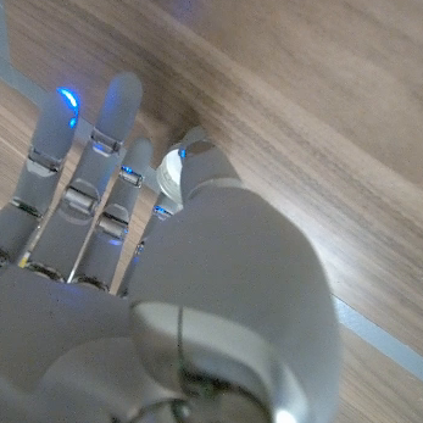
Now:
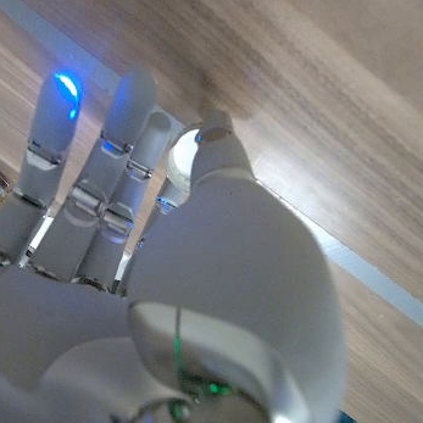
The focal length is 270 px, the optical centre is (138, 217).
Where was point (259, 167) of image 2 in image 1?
hidden
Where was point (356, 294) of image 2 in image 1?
[389, 373]
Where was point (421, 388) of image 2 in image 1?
out of view
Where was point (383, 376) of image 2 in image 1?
out of view
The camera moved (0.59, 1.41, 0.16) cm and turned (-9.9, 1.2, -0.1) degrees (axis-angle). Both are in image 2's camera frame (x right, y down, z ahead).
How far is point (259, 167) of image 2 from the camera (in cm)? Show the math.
Same point in image 1: hidden, so can't triangulate
Estimated depth ~ 17.7 cm
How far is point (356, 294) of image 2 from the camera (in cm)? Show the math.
Same point in image 1: (389, 373)
Lens distortion: small, but non-square pixels can throw off triangulation
Estimated depth ~ 21.8 cm
